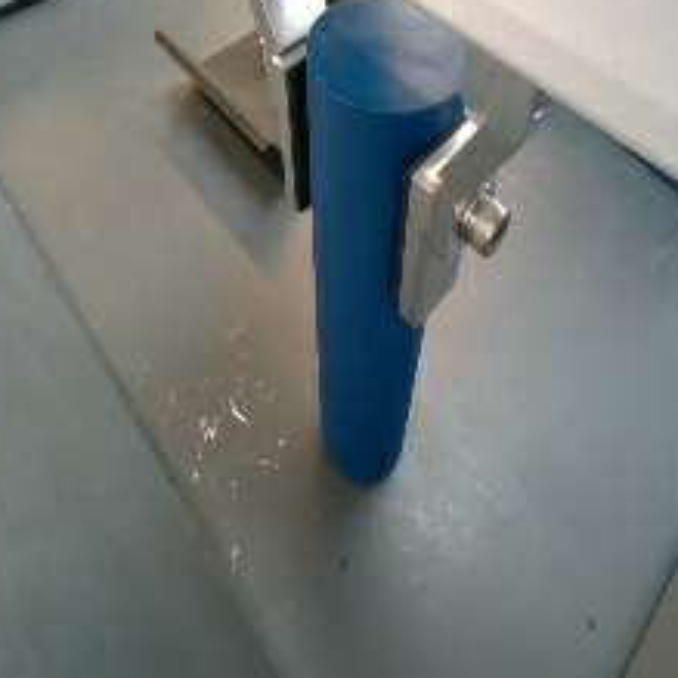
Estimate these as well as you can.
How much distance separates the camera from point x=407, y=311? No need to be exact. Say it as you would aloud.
five inches
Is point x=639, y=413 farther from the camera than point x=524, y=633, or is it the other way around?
point x=639, y=413
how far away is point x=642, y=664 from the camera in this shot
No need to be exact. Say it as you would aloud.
seven inches
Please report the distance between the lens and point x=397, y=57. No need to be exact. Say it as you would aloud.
five inches
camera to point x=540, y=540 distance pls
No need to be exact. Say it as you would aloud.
eight inches
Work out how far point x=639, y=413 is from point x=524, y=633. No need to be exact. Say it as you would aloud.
four inches
